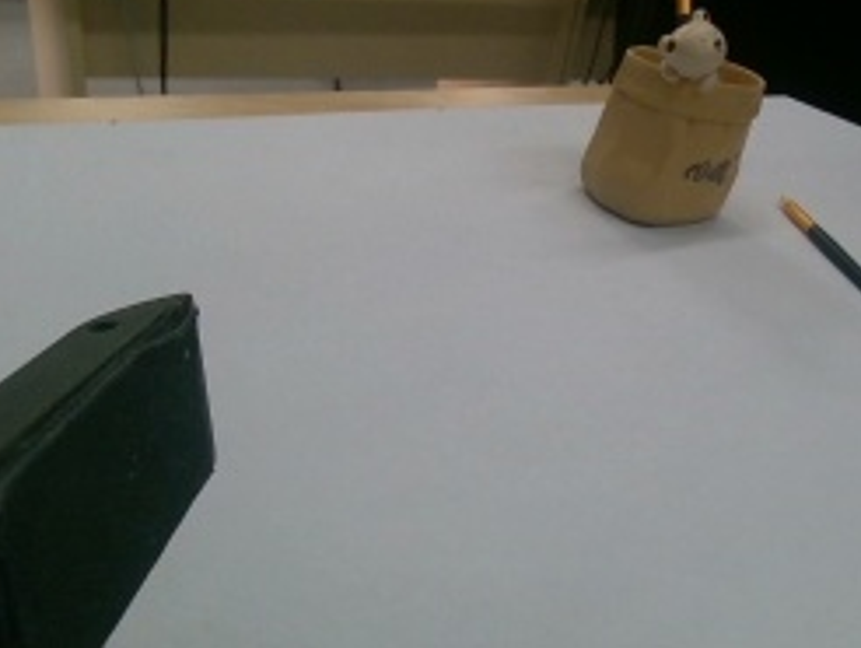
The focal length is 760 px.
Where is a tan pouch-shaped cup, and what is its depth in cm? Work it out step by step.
Pixel: (659, 162)
Edges: (642, 221), (687, 80)
Apparent size = sqrt((687 - 642)**2 + (221 - 80)**2) = 148 px
True size ~ 7.2 cm
Distance = focal length * true size / apparent size = 760 * 7.2 / 148 = 37.0 cm
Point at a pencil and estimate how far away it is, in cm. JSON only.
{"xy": [796, 211], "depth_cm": 44.4}
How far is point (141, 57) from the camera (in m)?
1.465
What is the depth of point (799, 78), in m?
1.126
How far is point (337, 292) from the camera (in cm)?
29.2
